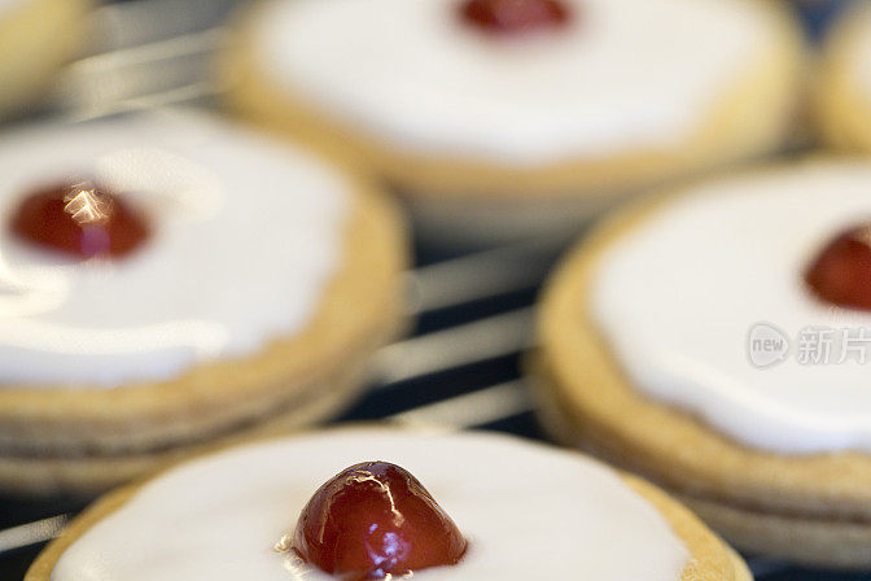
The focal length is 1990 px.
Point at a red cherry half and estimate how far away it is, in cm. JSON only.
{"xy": [375, 525], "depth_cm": 19.9}
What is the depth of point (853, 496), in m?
0.229
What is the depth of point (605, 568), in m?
0.202
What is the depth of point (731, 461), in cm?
23.3
